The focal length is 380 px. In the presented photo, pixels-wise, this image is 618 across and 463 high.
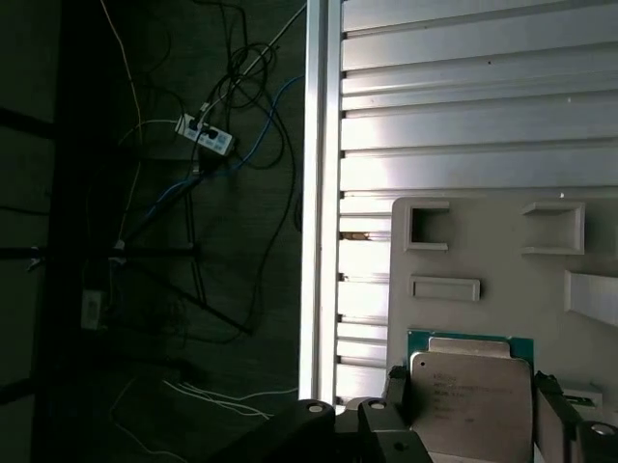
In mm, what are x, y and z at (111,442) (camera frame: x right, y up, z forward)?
(-676, -702, 1306)

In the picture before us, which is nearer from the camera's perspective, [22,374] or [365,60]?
[365,60]

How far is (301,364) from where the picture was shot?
0.364 metres

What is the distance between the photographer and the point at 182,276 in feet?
4.088

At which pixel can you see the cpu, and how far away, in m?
[471,409], 0.153 m

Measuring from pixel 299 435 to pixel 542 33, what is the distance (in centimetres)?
37.8

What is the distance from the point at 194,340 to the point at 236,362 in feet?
0.516

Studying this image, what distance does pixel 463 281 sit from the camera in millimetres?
320

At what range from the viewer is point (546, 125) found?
0.323 m

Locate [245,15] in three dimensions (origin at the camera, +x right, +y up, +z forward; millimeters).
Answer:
(-197, 712, 1212)

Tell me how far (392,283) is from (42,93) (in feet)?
5.017

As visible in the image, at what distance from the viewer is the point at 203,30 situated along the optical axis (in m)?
1.250

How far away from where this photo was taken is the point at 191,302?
123.4 centimetres

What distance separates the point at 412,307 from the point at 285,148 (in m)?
0.912

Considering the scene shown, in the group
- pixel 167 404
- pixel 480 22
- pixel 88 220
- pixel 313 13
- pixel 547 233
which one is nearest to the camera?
pixel 547 233

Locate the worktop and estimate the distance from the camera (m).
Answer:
(463,115), 0.340 m

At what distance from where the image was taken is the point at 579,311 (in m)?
0.282

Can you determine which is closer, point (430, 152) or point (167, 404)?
point (430, 152)

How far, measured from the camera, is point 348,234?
365mm

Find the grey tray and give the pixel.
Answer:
(483, 251)
